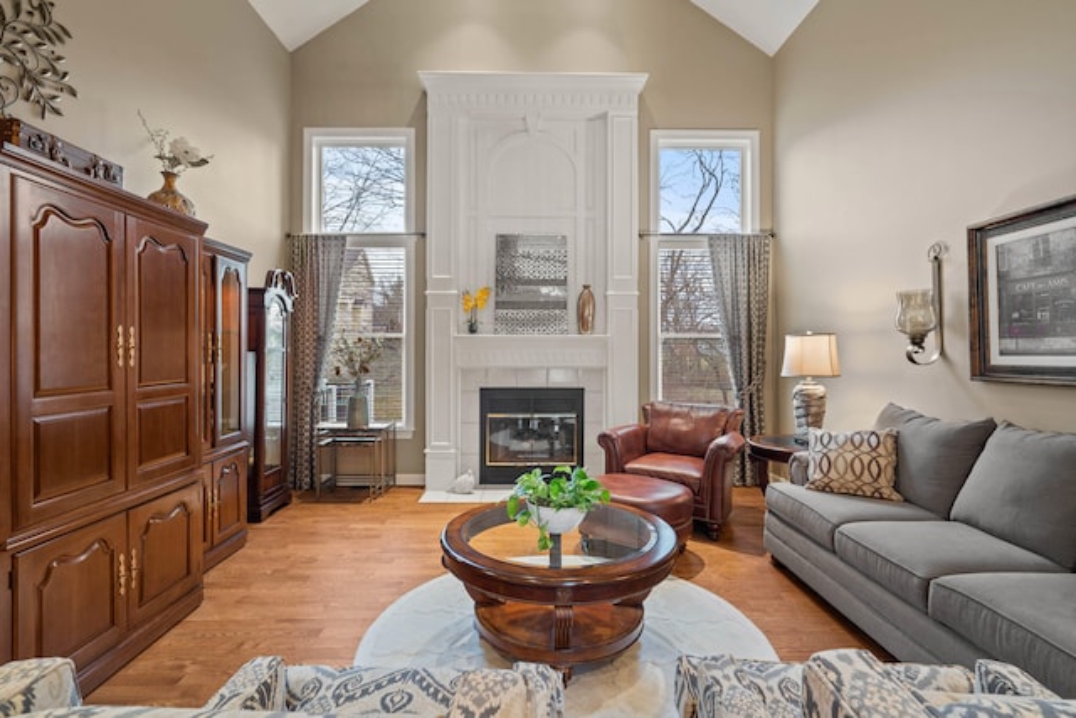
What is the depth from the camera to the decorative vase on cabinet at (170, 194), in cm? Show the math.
Opposite edges: (149, 194), (195, 215)
Physical size parallel to the image plane ~ 29.4 cm
Size in pixels = sqrt((195 - 149)**2 + (215 - 194)**2) = 51 px
Focal length ~ 520 px
Depth = focal length * physical size / size in pixels = 520 * 29.4 / 51 = 299.8 cm
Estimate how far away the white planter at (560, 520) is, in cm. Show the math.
Opposite edges: (532, 516), (584, 518)
Physical size parallel to the image plane ~ 21.9 cm
Size in pixels = sqrt((584 - 532)**2 + (518 - 516)**2) = 52 px
Depth = focal length * physical size / size in pixels = 520 * 21.9 / 52 = 219.0 cm
